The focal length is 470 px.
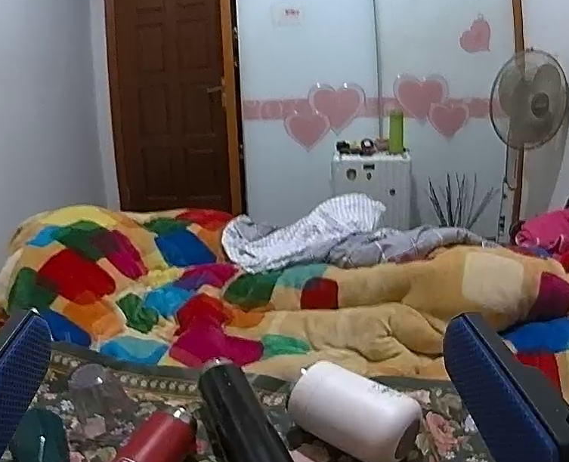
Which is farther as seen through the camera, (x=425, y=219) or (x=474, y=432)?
(x=425, y=219)

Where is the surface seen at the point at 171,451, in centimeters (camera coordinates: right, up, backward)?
(-11.0, -22.7, -43.0)

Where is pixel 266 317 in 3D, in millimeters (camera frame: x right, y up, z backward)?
(-34, -172, -919)

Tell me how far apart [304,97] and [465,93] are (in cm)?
82.5

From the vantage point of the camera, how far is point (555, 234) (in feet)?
4.236

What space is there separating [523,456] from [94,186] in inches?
120.41

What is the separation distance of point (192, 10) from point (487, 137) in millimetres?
1904

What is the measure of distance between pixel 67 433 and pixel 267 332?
45.3 centimetres

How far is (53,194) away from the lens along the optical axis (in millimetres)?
2310

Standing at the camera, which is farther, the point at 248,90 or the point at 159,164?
the point at 159,164

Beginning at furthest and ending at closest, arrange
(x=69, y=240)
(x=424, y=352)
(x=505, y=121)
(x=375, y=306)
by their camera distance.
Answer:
(x=505, y=121) → (x=69, y=240) → (x=375, y=306) → (x=424, y=352)

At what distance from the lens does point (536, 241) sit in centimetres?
130.8

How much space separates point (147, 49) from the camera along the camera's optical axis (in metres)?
2.740

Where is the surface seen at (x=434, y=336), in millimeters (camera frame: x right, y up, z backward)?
(269, -190, -792)

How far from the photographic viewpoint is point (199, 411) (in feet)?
1.784

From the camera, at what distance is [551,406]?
8.0cm

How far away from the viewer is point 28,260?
0.955m

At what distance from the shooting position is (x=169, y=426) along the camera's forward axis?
1.479 feet

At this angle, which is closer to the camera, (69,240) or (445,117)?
(69,240)

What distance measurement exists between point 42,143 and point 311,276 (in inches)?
72.64

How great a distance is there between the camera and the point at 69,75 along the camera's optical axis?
2.422m

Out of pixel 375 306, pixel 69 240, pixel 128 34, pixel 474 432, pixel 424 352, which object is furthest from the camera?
pixel 128 34

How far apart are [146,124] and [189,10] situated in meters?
0.786
